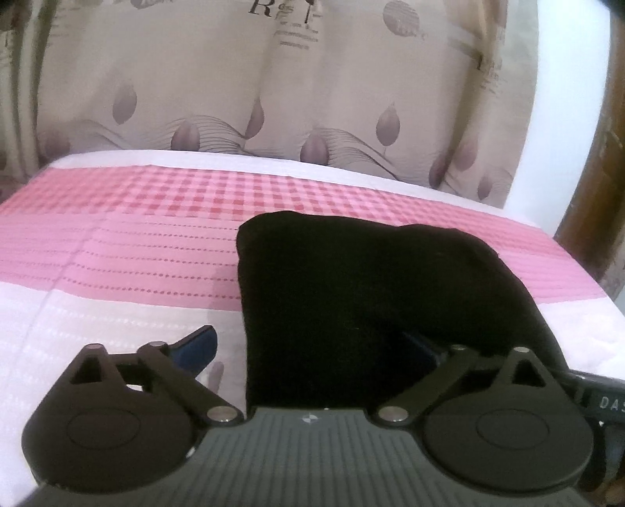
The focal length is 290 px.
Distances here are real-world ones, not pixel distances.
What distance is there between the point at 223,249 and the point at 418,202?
375 millimetres

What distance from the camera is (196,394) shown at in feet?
0.218

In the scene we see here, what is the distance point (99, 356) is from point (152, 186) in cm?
31.7

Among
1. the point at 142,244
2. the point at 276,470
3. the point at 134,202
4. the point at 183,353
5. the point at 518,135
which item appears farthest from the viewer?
the point at 518,135

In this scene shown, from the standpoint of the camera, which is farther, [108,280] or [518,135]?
[518,135]

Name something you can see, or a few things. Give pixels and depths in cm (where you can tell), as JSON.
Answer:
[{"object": "black garment", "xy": [352, 281]}, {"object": "brown wooden post", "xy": [602, 195]}, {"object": "beige patterned curtain", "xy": [274, 98], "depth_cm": 41.9}]

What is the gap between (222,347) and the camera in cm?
16.8

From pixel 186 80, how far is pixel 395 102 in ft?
1.234

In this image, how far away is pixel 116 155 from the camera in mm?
403

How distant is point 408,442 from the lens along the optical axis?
4.9cm

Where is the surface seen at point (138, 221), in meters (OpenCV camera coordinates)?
(-0.173, -0.039, 0.261)

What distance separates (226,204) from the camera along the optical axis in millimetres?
327

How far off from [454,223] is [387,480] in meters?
0.485

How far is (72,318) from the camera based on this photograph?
0.486ft

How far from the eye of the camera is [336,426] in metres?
0.056

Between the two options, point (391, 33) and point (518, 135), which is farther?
point (518, 135)

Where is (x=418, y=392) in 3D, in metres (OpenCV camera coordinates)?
(0.030, 0.036, 0.068)

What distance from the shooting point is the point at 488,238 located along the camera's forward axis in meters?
0.437
